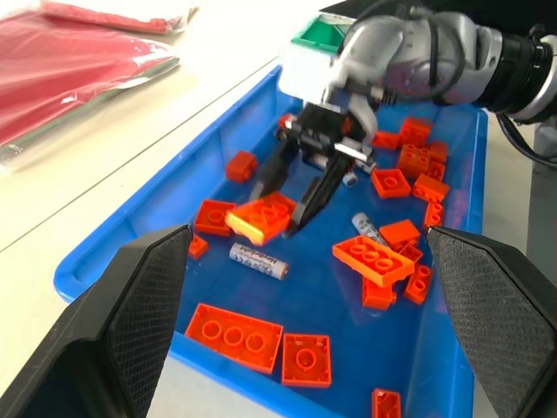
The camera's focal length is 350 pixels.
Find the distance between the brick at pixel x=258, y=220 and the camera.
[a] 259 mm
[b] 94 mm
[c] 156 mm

[a]

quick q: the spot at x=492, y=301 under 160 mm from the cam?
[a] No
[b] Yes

[b]

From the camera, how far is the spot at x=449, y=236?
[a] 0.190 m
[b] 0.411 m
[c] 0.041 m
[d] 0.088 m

[d]

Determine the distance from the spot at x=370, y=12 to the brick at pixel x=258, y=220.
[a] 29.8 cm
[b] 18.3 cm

[b]

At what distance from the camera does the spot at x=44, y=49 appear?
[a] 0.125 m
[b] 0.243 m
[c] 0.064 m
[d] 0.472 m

[d]

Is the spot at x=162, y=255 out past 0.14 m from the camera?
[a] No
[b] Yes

[a]

